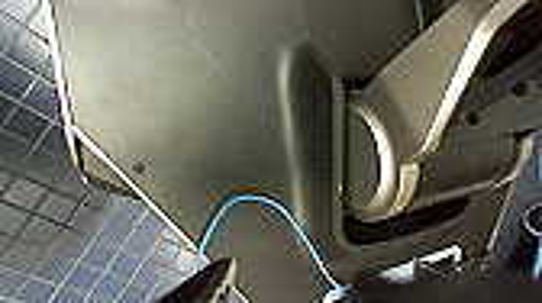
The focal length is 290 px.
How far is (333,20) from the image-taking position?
34.3cm

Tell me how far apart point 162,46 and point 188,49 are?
2.1 centimetres

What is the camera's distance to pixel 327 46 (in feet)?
1.11

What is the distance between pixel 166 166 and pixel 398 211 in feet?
0.68

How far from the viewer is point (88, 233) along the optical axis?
53.1 centimetres

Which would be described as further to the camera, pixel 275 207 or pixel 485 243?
pixel 485 243

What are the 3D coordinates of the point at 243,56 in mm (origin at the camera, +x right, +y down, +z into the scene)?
(-22, -97, 270)

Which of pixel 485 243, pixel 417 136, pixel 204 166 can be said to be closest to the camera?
pixel 417 136

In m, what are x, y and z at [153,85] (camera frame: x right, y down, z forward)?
(-0.096, -0.063, 0.244)

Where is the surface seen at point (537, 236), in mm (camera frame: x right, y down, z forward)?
(1054, 301, 1119)

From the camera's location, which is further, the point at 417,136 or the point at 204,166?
the point at 204,166

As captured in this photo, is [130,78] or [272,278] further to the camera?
[272,278]

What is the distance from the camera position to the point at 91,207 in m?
0.52

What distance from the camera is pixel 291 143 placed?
289mm

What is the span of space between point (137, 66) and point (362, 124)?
0.20 m

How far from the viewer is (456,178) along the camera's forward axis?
253 mm

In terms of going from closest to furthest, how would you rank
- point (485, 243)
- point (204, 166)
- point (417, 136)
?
point (417, 136) → point (204, 166) → point (485, 243)

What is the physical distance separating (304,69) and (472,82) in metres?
0.13

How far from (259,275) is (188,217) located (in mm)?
96

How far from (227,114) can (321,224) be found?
0.14 meters

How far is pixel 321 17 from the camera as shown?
33.8 cm

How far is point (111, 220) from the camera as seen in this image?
1.774ft

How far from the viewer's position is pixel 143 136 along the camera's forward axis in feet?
0.80
